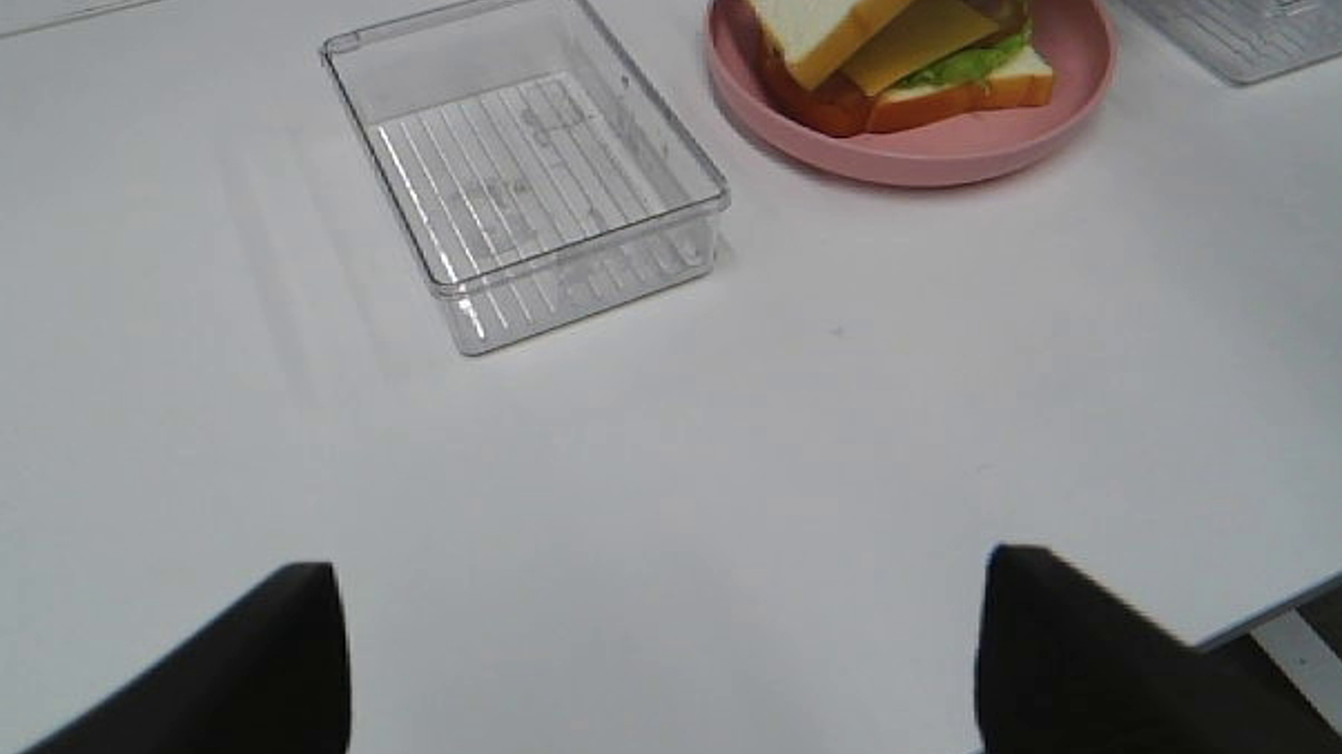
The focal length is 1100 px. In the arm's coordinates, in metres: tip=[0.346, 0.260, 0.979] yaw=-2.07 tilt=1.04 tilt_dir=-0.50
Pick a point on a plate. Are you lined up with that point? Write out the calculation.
Plate: at (926, 157)
Spot straight below the gripper: below the image
Gap right in the image ≈ 0.132 m
Gap up in the image ≈ 0.337 m
Image right, in the arm's axes = (cos(yaw), sin(yaw)) = (cos(-2.07), sin(-2.07)) = (-0.479, -0.878)
Image up, in the arm's axes = (-sin(yaw), cos(yaw)) = (0.878, -0.479)
Move = gap right * image right + gap up * image up = 0.132 * (-0.479, -0.878) + 0.337 * (0.878, -0.479) = (0.233, -0.277) m
New position = tip + move = (0.346, 0.260) + (0.233, -0.277) = (0.579, -0.017) m
Distance to move = sqrt(0.233^2 + (-0.277)^2) = 0.362 m
Lined up (within 0.02 m)? 0.362 >= 0.02, so no
